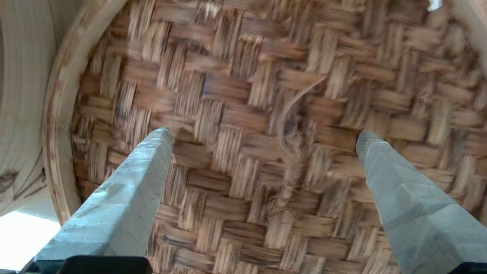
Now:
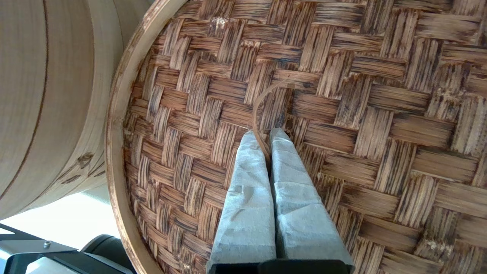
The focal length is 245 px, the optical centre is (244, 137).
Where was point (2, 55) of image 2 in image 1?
out of view
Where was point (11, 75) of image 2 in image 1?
out of view
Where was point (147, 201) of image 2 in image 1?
hidden
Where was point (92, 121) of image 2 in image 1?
[8, 129]
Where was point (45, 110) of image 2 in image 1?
out of view
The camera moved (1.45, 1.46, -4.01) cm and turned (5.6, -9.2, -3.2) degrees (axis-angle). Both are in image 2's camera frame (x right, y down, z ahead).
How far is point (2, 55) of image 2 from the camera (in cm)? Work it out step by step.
Match in image 1: out of view, so can't triangulate
Depth ≈ 12.1 cm
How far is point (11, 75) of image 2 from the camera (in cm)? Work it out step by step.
Match in image 1: out of view, so can't triangulate
Depth ≈ 12.6 cm
